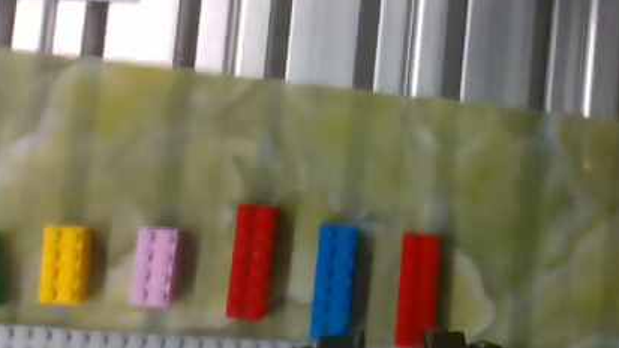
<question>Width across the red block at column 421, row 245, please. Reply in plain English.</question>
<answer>Side to side, the width of the red block at column 421, row 245 is about 0.015m.</answer>
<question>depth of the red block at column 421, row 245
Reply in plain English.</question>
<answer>The photo places the red block at column 421, row 245 at a depth of 0.286m.</answer>
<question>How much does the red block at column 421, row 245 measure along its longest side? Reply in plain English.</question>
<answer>The longest side of the red block at column 421, row 245 is approximately 0.046m.</answer>
